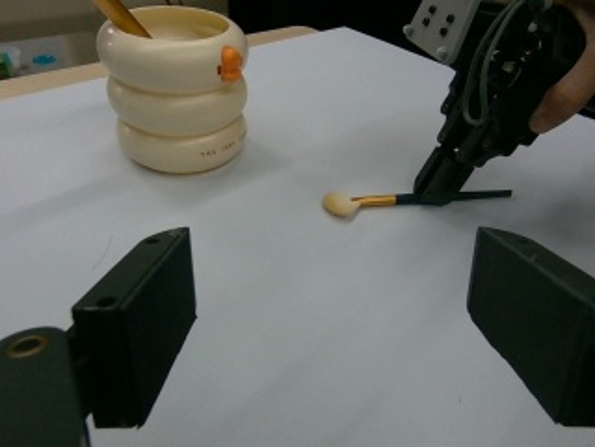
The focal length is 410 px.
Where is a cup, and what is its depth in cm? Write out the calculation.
Pixel: (177, 84)
Endpoints: (106, 89), (246, 89)
Apparent size = 246 - 106 = 140 px
Actual size ~ 9.8 cm
Depth = focal length * actual size / apparent size = 410 * 9.8 / 140 = 28.7 cm
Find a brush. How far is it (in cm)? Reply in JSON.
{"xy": [119, 19], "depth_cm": 26.0}
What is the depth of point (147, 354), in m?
0.075
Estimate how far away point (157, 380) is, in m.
0.079
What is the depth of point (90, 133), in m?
0.347
